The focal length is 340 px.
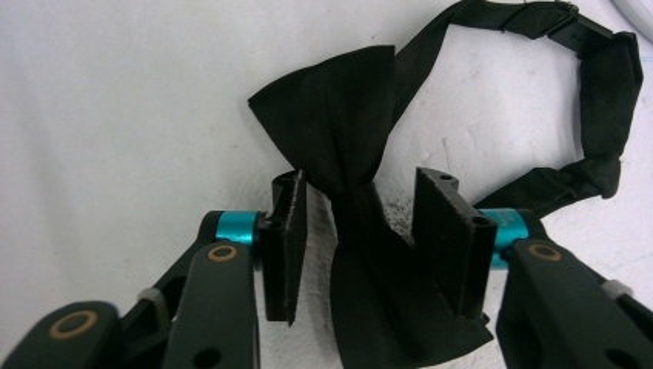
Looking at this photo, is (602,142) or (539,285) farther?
(602,142)

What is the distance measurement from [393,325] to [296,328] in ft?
0.129

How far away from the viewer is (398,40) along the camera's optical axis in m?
0.115

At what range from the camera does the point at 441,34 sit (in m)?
0.113

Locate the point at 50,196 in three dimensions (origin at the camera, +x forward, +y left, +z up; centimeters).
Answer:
(10.3, 8.5, -0.4)

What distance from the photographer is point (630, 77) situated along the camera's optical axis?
0.111m

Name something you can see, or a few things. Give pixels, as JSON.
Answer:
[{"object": "black bow tie", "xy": [339, 129]}]

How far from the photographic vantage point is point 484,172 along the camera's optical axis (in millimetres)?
120

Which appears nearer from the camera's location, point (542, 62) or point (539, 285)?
point (539, 285)

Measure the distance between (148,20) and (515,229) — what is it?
0.394 ft

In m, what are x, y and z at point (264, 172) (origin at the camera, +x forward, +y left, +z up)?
(0.111, 0.021, 0.004)

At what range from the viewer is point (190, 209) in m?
0.108

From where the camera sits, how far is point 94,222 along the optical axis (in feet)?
0.343

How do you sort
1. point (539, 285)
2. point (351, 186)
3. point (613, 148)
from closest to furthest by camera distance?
point (539, 285), point (351, 186), point (613, 148)

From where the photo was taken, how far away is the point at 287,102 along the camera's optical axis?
0.296 feet

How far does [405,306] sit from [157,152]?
0.087 m

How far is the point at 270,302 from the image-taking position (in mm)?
71

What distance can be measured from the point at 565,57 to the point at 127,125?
15.6 centimetres
